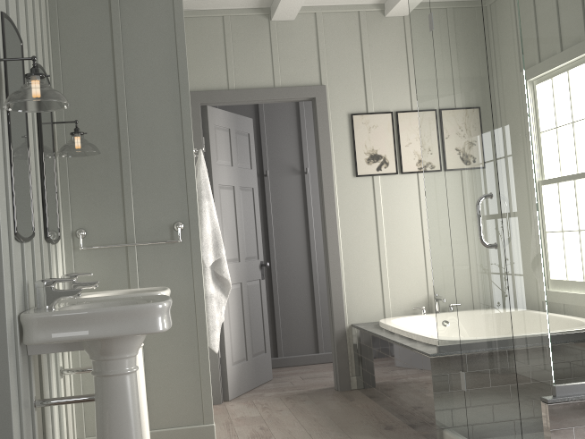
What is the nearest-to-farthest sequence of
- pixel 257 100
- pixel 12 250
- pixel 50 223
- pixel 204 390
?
pixel 12 250, pixel 50 223, pixel 204 390, pixel 257 100

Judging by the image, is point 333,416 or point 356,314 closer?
point 333,416

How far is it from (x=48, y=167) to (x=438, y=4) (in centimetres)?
203

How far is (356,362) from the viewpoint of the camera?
18.5 ft

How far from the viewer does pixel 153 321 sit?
9.50ft

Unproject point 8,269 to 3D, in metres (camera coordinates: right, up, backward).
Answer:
(-1.00, -0.18, -2.78)

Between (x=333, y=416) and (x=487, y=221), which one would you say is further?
(x=333, y=416)

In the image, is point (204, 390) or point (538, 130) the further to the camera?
point (204, 390)

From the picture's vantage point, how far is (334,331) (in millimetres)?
5644

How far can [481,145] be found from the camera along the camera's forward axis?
131 inches

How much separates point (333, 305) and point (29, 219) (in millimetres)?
2886

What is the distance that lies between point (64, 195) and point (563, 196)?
107 inches

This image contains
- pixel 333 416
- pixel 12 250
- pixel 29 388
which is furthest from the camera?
pixel 333 416

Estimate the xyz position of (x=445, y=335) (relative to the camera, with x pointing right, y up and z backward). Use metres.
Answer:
(0.75, -0.57, -3.94)

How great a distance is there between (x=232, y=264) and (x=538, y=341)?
314 cm

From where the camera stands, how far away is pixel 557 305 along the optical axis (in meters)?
2.87

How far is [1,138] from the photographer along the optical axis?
9.21 ft

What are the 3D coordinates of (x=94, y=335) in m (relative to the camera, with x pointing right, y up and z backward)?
(-0.71, -0.42, -2.84)

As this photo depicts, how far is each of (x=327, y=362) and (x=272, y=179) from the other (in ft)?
5.50

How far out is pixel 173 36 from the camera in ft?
14.9

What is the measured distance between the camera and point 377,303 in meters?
5.73

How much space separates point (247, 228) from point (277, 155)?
1104 mm

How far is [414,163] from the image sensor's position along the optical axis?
5.80 metres
